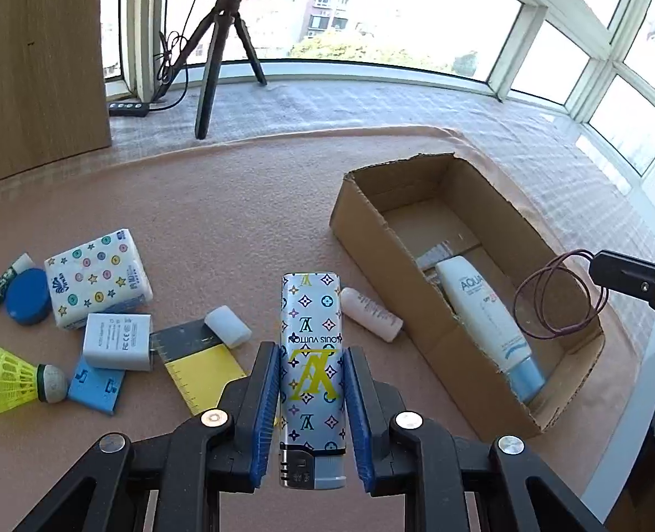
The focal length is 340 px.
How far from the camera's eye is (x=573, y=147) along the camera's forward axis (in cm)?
81.6

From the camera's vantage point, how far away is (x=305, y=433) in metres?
0.10

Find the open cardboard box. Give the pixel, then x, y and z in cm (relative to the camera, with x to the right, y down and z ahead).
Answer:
[570, 374], at (22.6, 9.9, 24.6)

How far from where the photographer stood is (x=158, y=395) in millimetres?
198

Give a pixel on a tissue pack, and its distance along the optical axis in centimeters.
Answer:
(99, 285), 19.7 centimeters

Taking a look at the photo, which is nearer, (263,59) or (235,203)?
(235,203)

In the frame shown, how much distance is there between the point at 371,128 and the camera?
461mm

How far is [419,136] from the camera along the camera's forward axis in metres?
0.49

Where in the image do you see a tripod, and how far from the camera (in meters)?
(216,50), 0.336 meters

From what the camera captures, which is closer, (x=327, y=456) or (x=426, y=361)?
(x=327, y=456)

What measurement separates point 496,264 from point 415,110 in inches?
14.22

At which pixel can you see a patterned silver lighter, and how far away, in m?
[311, 363], 0.112 m

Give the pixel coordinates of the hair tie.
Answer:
(559,296)

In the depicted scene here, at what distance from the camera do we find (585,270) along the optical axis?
0.41 metres

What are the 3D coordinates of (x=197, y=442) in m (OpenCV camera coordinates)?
(-0.029, 0.040, 0.066)

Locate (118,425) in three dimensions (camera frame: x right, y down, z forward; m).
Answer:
(-0.136, 0.106, 0.177)

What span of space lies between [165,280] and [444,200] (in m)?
0.32

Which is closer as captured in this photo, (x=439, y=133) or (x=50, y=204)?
(x=50, y=204)

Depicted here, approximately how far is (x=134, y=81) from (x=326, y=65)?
1.157 feet

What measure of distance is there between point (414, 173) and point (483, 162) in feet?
0.79

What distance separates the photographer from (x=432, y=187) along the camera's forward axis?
37.8cm

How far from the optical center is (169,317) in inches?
9.22
